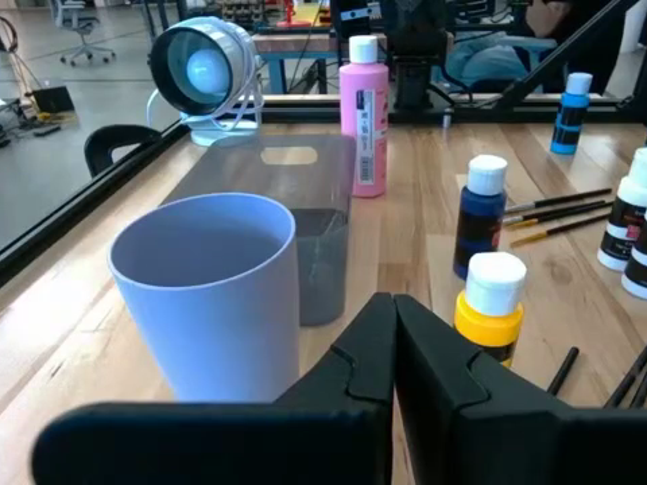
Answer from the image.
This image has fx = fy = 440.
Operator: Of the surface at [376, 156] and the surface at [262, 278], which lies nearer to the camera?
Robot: The surface at [262, 278].
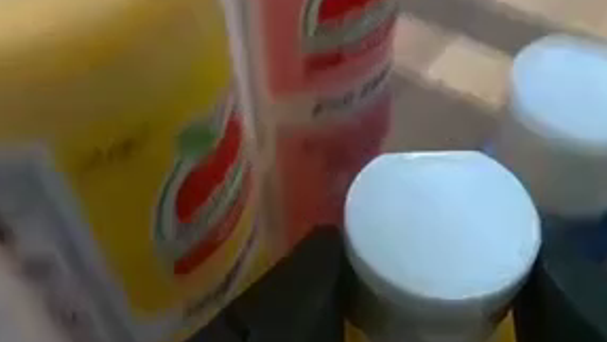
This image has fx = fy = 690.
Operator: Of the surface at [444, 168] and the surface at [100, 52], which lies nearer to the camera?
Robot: The surface at [100, 52].
